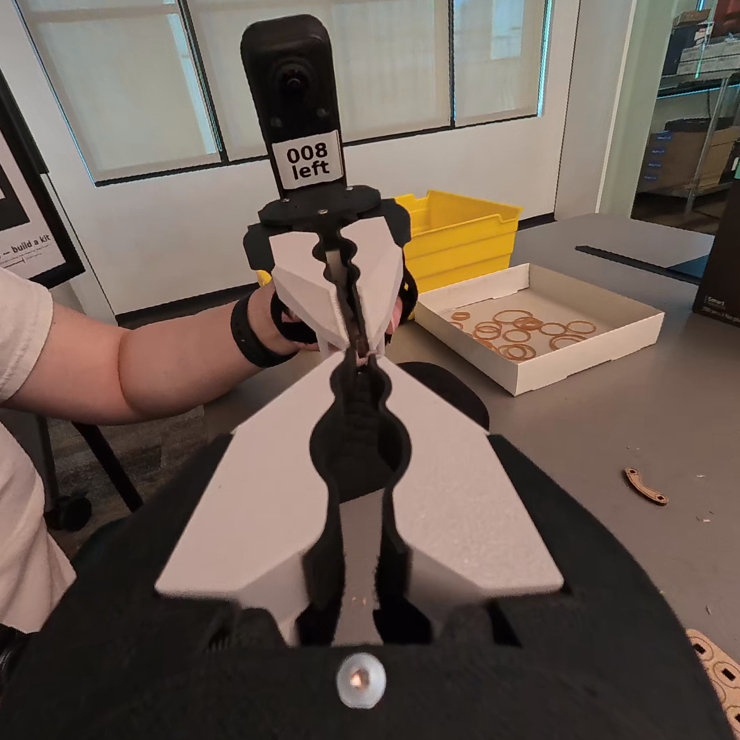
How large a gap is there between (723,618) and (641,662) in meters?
0.22

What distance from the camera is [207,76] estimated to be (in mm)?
2343

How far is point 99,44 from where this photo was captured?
2.13 meters

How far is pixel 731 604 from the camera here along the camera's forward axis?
0.20m

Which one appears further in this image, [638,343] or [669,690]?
[638,343]

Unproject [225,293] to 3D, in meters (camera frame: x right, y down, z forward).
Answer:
(-0.966, -0.496, 2.822)

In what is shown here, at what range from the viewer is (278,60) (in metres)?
0.21

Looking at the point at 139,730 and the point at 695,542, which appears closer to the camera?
the point at 139,730

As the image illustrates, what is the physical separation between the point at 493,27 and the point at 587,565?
3601 mm

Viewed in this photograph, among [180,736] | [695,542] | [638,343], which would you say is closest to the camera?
[180,736]

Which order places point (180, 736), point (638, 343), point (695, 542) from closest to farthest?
point (180, 736)
point (695, 542)
point (638, 343)

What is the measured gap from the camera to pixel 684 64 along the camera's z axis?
2.90 meters

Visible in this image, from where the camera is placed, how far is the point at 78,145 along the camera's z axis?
2246mm

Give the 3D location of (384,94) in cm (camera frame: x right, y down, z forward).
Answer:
(8.9, -171.3, 271.9)

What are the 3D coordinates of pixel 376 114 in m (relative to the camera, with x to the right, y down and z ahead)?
(0.037, -1.609, 2.747)

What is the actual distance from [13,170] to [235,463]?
78.1cm

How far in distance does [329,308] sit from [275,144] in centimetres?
13.4

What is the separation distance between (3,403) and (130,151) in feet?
8.35

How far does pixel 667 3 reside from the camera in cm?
271.4

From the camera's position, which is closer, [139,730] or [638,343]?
[139,730]

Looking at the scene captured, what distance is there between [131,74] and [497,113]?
2.30 m

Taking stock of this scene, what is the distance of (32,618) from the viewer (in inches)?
9.44

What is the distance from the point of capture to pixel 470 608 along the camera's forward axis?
59mm
